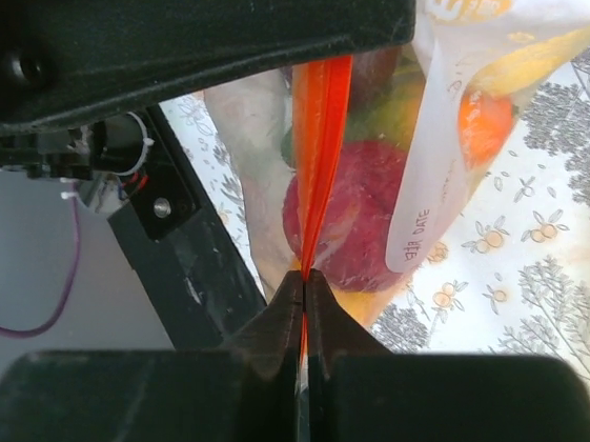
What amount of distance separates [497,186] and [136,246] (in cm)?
35.4

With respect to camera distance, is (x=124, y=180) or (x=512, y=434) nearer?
(x=512, y=434)

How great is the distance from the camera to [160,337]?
0.438m

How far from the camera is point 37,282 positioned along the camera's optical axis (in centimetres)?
51.3

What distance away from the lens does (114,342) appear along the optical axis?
465mm

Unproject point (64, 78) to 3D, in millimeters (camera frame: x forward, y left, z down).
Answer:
(80, 44, -27)

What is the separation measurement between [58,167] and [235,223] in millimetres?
150

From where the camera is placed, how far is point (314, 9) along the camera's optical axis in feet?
0.248

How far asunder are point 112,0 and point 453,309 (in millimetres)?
308

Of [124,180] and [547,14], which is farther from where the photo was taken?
[124,180]

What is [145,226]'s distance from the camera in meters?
0.435

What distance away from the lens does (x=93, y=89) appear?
7.9 cm

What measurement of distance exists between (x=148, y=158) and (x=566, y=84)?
367 mm

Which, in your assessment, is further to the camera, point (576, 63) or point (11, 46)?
point (576, 63)

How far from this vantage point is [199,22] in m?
0.076

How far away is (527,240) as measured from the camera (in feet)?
0.962

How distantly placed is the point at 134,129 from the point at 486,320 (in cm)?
35.4

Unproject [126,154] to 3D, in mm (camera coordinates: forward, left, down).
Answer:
(396, 159, -63)

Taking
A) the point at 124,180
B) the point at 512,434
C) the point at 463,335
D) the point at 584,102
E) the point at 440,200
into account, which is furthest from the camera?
the point at 124,180

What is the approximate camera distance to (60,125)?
0.258ft

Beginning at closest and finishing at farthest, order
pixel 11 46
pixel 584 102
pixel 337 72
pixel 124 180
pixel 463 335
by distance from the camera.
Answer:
pixel 11 46 < pixel 337 72 < pixel 584 102 < pixel 463 335 < pixel 124 180

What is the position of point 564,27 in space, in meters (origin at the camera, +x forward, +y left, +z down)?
(0.122, -0.082, -0.059)
